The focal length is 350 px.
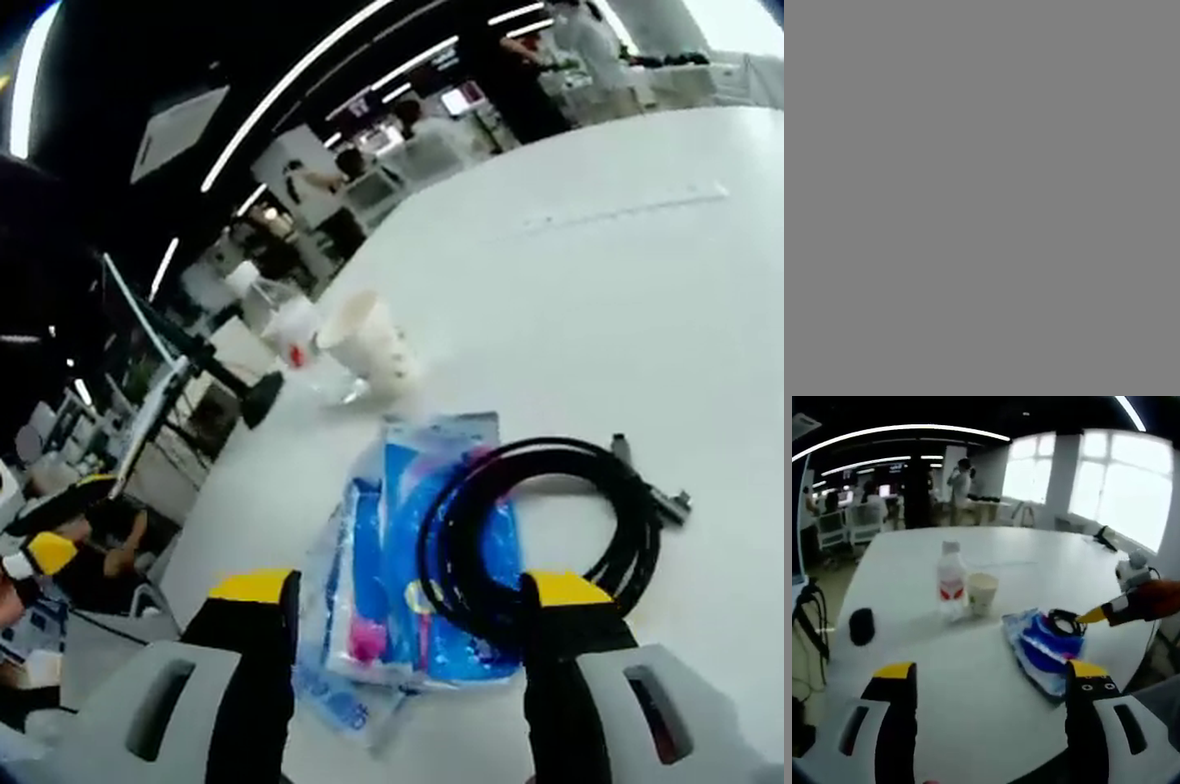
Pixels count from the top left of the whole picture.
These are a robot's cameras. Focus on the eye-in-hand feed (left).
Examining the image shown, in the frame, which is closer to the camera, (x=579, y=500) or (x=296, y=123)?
(x=579, y=500)

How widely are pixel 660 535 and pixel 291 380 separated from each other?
496mm

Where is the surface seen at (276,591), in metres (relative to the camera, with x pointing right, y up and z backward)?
(-0.032, -0.054, -0.080)

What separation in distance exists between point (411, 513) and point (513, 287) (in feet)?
0.789

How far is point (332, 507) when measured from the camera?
271 mm

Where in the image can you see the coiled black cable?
(546, 522)

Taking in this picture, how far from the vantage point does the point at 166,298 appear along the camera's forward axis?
4.057 metres

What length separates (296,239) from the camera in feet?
11.822

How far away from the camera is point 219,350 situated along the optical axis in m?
1.729

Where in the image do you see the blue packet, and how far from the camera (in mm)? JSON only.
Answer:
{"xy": [416, 555], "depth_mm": 162}

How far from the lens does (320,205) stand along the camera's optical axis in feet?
9.122

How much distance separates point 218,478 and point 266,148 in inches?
207.64

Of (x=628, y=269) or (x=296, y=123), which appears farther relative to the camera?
(x=296, y=123)

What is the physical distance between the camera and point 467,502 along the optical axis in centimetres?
16.8

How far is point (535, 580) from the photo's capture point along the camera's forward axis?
8.8 cm

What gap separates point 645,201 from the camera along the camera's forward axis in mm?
264

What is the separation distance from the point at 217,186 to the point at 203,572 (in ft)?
17.916

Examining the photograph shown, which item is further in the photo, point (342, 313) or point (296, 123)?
point (296, 123)

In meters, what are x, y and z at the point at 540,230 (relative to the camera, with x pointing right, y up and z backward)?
(0.175, 0.193, -0.352)
